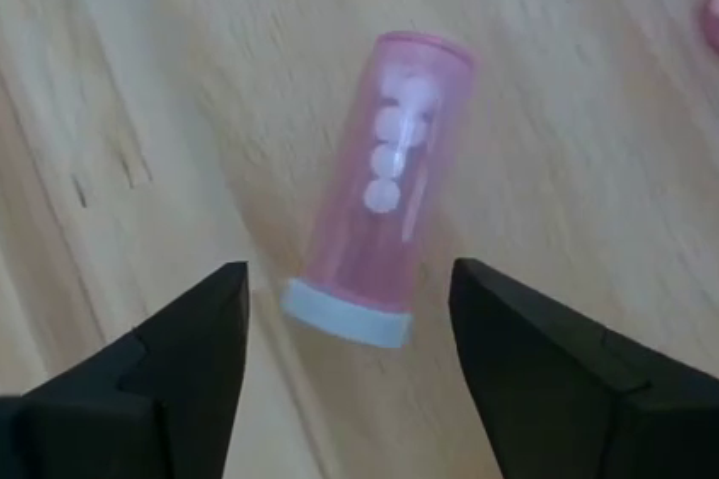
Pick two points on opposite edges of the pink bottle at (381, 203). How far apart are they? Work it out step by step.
Real size: about 7.2 cm
Edges: (338, 335), (437, 38)
Size in the image = sqrt((437 - 338)^2 + (335 - 38)^2) = 313 px
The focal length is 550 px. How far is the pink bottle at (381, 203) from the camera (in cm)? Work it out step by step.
Distance = focal length * real size / size in the image = 550 * 7.2 / 313 = 12.7 cm
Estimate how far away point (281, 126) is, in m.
0.133
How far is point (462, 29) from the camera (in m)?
0.132
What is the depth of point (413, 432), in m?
0.132
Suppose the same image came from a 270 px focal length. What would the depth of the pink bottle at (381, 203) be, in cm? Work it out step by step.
Distance = focal length * real size / size in the image = 270 * 7.2 / 313 = 6.2 cm
